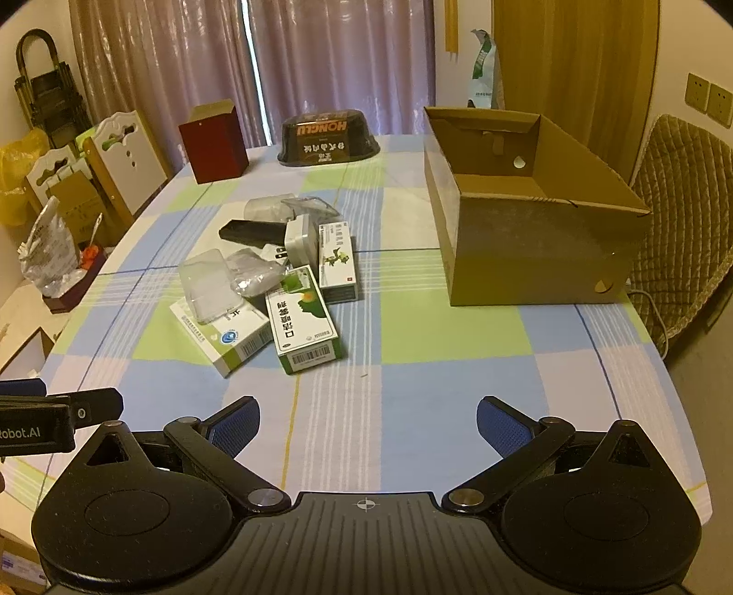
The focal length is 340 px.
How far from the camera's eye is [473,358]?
0.302 metres

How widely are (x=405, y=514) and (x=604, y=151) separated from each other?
104.9 centimetres

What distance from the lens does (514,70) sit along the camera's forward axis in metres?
0.582

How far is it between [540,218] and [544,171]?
0.318 m

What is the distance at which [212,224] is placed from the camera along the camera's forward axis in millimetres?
509

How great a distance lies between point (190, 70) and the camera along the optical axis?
3.764ft

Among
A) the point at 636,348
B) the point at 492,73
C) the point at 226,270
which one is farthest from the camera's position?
the point at 492,73

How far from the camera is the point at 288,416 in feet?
0.905

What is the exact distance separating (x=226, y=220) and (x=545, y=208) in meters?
0.466

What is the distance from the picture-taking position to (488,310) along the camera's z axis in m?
0.341

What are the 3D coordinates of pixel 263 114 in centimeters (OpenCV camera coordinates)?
(-48.7, -96.8, 138.0)

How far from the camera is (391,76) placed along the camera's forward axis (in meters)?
1.251

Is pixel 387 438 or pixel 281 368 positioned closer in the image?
pixel 387 438

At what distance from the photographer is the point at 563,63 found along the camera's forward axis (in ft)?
1.773

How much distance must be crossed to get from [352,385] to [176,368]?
0.618 feet

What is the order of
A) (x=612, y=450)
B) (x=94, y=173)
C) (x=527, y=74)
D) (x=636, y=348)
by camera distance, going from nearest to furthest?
(x=612, y=450) → (x=636, y=348) → (x=527, y=74) → (x=94, y=173)

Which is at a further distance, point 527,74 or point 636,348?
point 527,74

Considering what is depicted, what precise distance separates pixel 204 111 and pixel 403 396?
2.141 ft

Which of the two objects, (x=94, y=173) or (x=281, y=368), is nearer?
(x=281, y=368)

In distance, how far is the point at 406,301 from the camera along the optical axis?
14.15 inches

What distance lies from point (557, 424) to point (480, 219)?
0.226 metres

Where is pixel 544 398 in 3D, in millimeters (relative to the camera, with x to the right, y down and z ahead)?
(157, 71, 265)

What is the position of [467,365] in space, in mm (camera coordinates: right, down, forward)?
(92, 44, 297)
